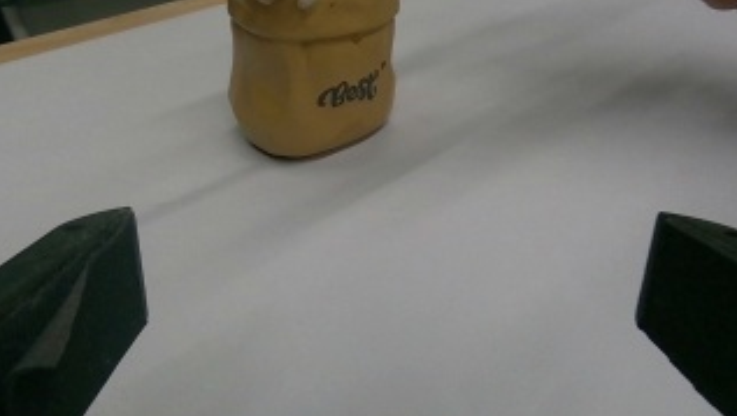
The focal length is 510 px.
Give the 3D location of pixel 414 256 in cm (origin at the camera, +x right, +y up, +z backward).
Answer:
(1.8, -1.9, -19.8)

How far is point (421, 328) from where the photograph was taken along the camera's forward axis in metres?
0.172

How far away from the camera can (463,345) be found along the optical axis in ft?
0.550

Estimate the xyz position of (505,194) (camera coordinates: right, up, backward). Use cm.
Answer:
(6.1, 0.6, -22.9)

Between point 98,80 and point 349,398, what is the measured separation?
265 millimetres

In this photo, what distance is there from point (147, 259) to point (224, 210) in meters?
0.038

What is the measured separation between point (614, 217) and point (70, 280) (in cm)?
21.1

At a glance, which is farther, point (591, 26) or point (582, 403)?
point (591, 26)

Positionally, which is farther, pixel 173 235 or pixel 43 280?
pixel 173 235

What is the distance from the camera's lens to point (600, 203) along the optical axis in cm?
22.7

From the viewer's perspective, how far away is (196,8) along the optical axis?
0.452m

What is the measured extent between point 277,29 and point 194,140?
0.278 ft

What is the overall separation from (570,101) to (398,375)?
0.688ft

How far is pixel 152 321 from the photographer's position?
170mm

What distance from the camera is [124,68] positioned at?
1.053 ft

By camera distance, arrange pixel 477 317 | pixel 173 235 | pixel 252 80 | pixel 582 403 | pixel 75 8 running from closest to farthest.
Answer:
pixel 582 403
pixel 477 317
pixel 173 235
pixel 252 80
pixel 75 8

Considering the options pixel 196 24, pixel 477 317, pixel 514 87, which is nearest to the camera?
pixel 477 317

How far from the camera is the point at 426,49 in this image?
350 mm

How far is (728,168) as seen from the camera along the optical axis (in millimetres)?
251

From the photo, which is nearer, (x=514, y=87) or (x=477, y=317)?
(x=477, y=317)

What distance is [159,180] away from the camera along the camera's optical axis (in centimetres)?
23.0

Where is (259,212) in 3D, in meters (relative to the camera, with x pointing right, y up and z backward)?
(-0.047, -0.002, -0.215)

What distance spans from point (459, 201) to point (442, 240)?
2.8 cm
